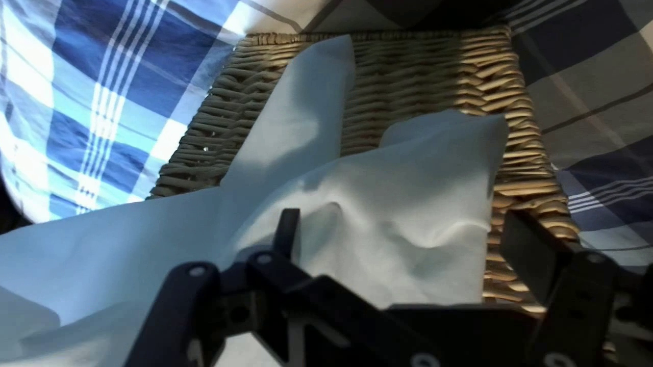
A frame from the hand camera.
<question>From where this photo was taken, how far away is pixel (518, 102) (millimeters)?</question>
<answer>316 mm</answer>
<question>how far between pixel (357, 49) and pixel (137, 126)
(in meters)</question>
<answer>0.383 m</answer>
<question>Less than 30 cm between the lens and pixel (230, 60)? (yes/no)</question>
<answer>no</answer>
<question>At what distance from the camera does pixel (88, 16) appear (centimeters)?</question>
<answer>44.1 cm</answer>
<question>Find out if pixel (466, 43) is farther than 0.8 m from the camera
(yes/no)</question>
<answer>no</answer>
